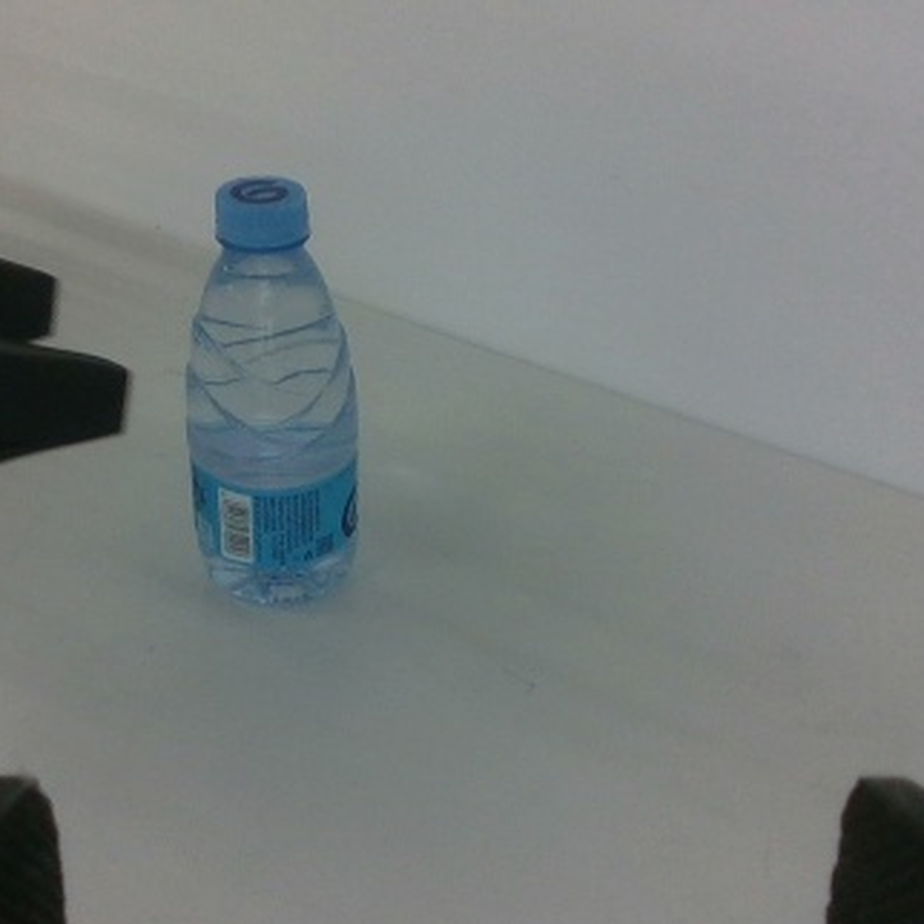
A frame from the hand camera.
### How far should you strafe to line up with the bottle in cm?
About 4.7 cm to the left.

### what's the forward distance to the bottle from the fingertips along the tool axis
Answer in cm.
Roughly 34.3 cm ahead of the tips.

